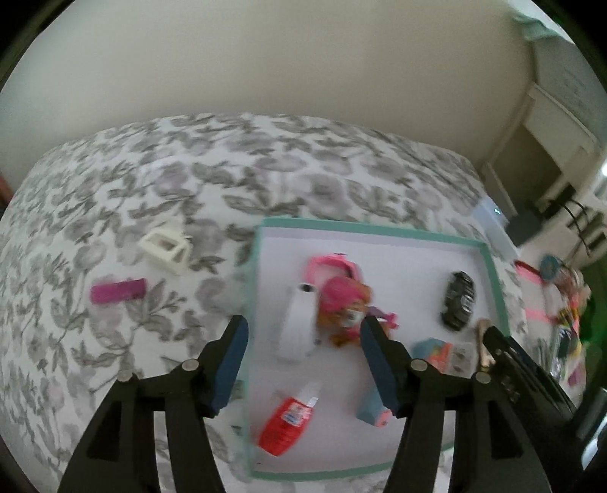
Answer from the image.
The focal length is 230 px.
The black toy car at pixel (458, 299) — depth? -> 206mm from the camera.
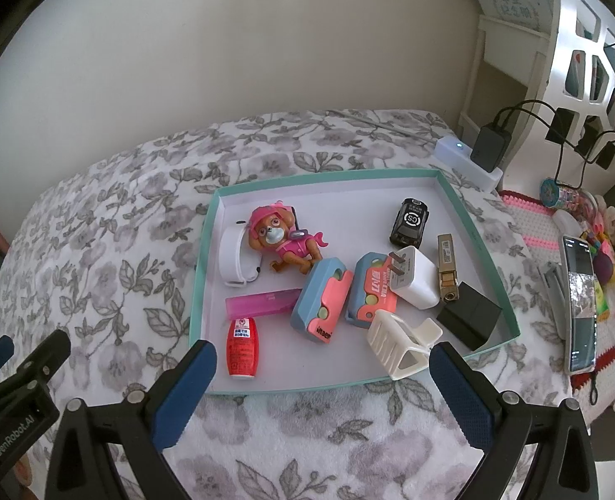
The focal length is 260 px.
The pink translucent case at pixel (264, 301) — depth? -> 216mm from the camera.
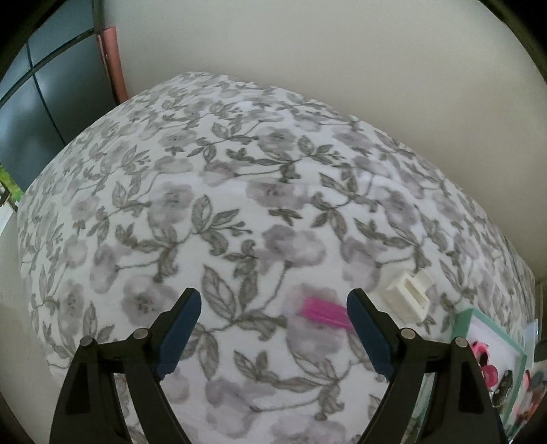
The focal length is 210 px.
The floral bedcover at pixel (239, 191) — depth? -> 251mm from the camera.
